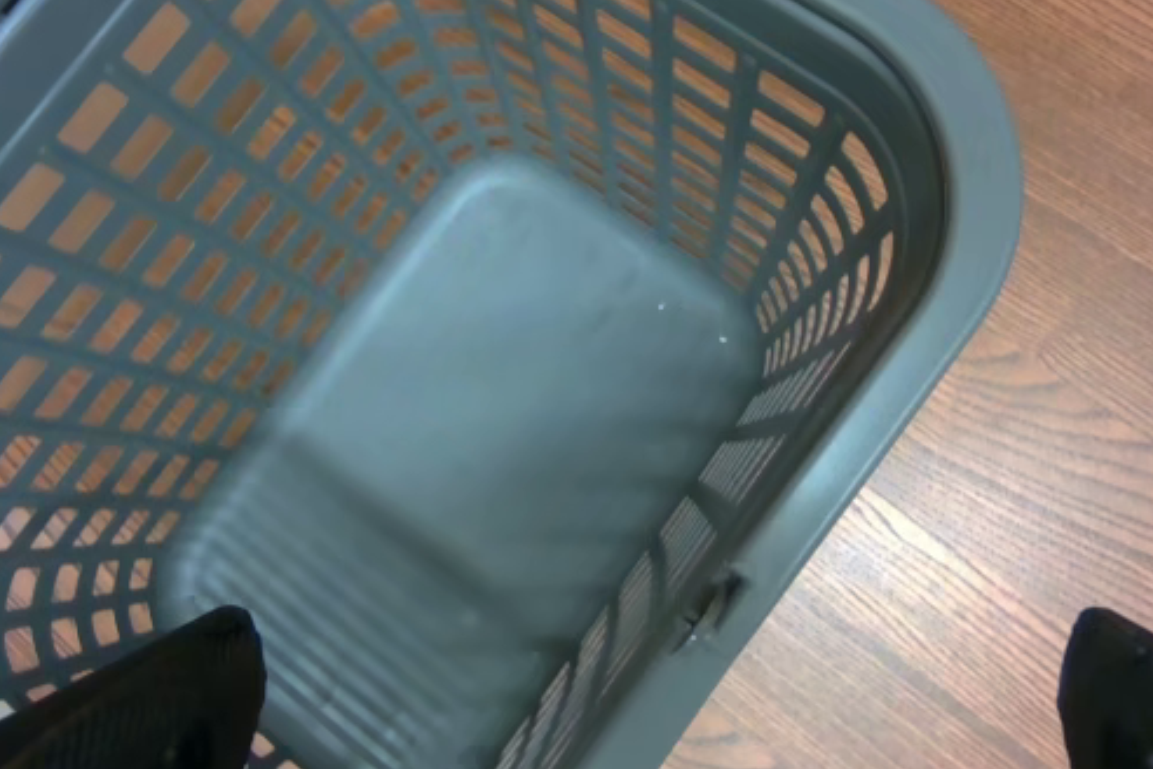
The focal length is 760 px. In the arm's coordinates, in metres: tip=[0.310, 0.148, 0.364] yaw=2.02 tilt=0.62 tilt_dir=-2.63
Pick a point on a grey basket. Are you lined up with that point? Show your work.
Grey basket: at (669, 158)
Where the gripper would land if it went straight down: (673, 536)
Offset right in the image: about 0.000 m
Offset up in the image: about 0.179 m
Image right, in the arm's axes = (cos(yaw), sin(yaw)) = (cos(2.02), sin(2.02)) = (-0.434, 0.901)
Image up, in the arm's axes = (-sin(yaw), cos(yaw)) = (-0.901, -0.434)
Move = offset right * image right + offset up * image up = 0.000 * (-0.434, 0.901) + 0.179 * (-0.901, -0.434) = (-0.161, -0.078) m
New position = tip + move = (0.310, 0.148) + (-0.161, -0.078) = (0.149, 0.070) m
Length of the move = sqrt((-0.161)^2 + (-0.078)^2) = 0.179 m
Lined up (within 0.02 m)? 0.179 >= 0.02, so no
